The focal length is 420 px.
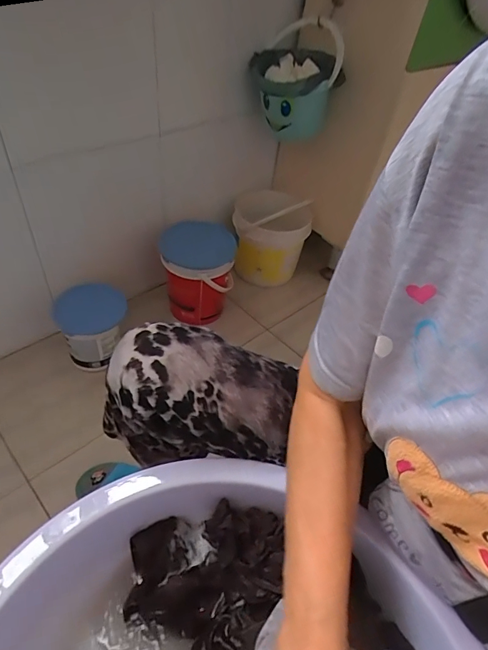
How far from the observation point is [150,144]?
93.4 centimetres

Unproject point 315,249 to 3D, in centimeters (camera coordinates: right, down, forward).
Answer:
(20.3, -21.6, 118.8)

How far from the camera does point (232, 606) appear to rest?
0.397 meters

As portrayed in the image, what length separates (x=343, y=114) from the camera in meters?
0.905

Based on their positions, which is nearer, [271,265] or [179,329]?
[179,329]

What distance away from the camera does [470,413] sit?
221 millimetres

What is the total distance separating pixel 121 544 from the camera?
1.353 feet

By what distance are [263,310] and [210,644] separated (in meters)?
0.856

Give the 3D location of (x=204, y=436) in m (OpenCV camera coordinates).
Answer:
(-0.039, 0.111, 0.417)

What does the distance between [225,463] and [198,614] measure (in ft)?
0.452

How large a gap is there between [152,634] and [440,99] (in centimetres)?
47.7

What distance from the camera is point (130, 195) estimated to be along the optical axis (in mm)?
1029

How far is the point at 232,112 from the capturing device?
104.8 cm

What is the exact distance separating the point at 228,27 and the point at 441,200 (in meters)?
0.706

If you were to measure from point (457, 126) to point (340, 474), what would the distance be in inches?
9.89

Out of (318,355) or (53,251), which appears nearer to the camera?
(318,355)

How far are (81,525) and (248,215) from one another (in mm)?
861

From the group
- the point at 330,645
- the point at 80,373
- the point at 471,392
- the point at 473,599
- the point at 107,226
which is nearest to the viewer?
the point at 471,392

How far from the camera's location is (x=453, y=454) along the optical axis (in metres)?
0.235

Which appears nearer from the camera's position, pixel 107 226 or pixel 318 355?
pixel 318 355

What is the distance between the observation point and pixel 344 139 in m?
0.952

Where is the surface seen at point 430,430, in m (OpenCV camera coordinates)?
(0.109, 0.062, 0.245)

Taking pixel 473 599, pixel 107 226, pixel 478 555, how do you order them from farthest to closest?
pixel 107 226, pixel 473 599, pixel 478 555
